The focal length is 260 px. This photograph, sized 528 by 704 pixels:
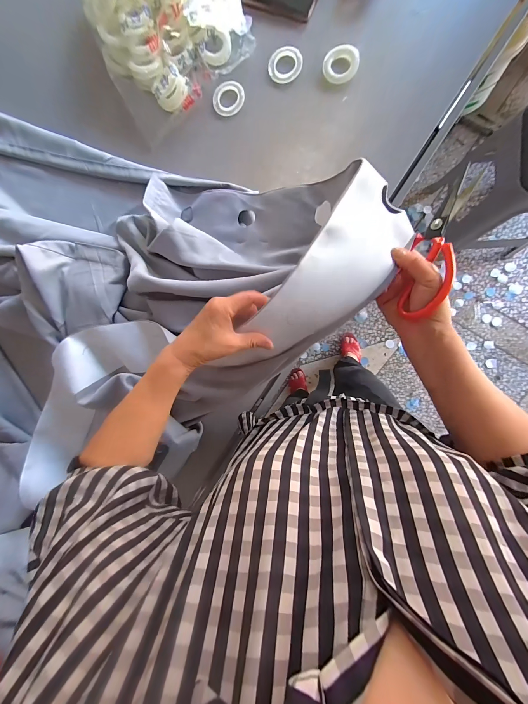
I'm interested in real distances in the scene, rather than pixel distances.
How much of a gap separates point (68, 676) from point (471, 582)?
261mm

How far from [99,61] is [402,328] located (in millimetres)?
859

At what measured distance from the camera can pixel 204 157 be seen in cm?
59.1

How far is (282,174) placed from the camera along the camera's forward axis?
56.1 centimetres

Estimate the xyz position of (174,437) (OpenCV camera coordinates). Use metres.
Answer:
(-0.165, 0.159, 0.476)

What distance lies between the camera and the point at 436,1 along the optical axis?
49.5 cm

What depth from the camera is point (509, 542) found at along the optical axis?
7.05 inches

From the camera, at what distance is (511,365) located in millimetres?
1269

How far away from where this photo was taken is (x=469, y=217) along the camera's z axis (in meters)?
0.989

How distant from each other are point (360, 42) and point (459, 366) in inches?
26.99

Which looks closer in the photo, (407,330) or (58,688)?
(58,688)

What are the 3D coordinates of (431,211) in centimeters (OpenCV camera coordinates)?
(82.4, -69.2, 126.6)

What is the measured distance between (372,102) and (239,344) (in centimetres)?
60.1

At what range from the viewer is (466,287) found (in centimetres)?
127.0

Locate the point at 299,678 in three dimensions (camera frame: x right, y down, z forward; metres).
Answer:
(0.016, 0.148, 0.116)

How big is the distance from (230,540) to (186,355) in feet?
0.656

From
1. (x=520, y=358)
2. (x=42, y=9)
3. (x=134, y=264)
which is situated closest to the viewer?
(x=134, y=264)

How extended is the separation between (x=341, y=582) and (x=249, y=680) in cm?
6.6

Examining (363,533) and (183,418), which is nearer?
(363,533)

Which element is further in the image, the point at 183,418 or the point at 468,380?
the point at 183,418

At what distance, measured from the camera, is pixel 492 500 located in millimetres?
202

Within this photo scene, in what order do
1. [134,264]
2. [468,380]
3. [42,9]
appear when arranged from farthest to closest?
[42,9]
[134,264]
[468,380]

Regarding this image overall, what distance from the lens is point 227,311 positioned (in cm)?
31.6
